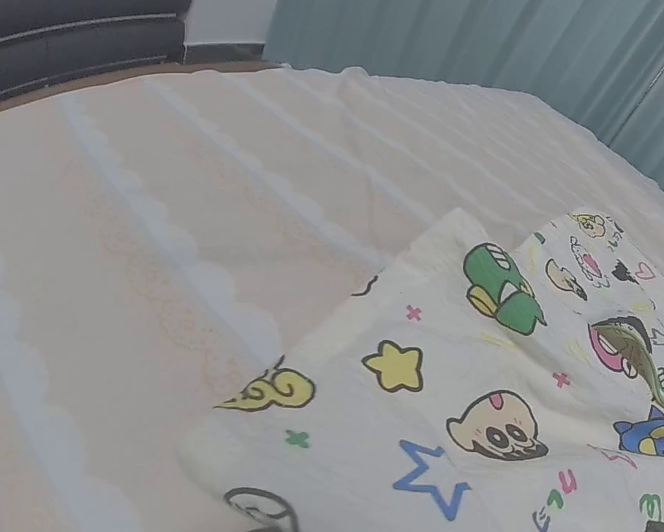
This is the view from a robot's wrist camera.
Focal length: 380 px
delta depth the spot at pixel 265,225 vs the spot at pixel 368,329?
Behind the spot at pixel 368,329, at a greater camera distance, sits the spot at pixel 265,225, by 49 mm.

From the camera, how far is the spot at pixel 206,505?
Along the camera's viewing axis, the spot at pixel 206,505 is 97 mm out.

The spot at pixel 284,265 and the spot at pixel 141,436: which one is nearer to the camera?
Of the spot at pixel 284,265 and the spot at pixel 141,436, the camera is closer to the spot at pixel 141,436.

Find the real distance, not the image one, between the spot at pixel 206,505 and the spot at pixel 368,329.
The distance separating the spot at pixel 206,505 and the spot at pixel 368,329 is roughly 90 mm.

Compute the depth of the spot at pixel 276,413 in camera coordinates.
The camera depth at the spot at pixel 276,413 is 120 mm.

